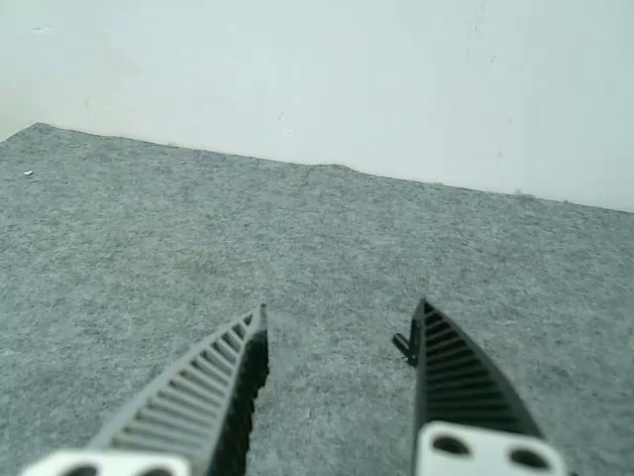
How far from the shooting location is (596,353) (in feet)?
0.94

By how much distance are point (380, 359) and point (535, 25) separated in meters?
0.29

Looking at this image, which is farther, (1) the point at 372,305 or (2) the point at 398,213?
(2) the point at 398,213

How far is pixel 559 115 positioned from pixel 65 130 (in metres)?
0.52

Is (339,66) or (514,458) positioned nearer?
(514,458)

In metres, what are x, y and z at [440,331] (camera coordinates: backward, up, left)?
(-0.116, -0.024, -0.033)

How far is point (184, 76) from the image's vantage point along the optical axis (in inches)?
17.94

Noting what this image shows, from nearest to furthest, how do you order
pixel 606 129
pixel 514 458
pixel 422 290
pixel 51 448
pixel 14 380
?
pixel 514 458
pixel 51 448
pixel 14 380
pixel 422 290
pixel 606 129

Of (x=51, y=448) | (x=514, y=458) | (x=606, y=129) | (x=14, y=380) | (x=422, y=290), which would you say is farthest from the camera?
(x=606, y=129)

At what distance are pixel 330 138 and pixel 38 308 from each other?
296mm

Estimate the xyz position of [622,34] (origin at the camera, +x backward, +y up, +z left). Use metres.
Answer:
(-0.350, 0.161, -0.242)

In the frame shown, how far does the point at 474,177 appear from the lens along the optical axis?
445mm

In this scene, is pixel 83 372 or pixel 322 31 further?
pixel 322 31

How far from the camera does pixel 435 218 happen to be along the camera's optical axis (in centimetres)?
40.1

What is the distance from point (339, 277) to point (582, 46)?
272mm

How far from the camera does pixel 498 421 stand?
83mm

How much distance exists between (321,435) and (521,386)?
0.403 feet

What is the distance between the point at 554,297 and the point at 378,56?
0.816ft

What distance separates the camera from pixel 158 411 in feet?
0.28

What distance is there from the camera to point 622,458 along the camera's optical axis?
0.23 metres

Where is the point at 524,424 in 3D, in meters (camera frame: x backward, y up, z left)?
(-0.081, -0.034, -0.038)

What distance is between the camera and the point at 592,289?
1.095 feet

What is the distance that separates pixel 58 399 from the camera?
24.6 centimetres
